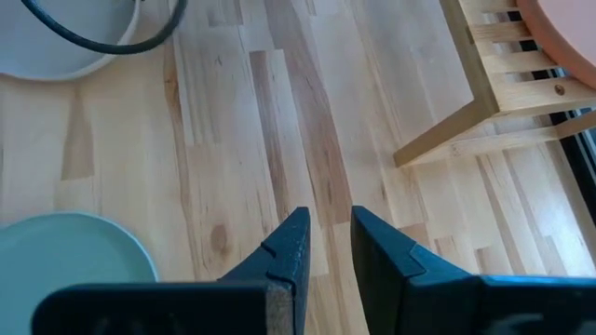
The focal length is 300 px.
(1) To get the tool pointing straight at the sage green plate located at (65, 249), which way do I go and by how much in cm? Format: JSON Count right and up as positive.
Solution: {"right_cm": -24.4, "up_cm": -12.2}
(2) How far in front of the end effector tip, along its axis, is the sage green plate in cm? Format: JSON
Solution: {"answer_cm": 14.9}
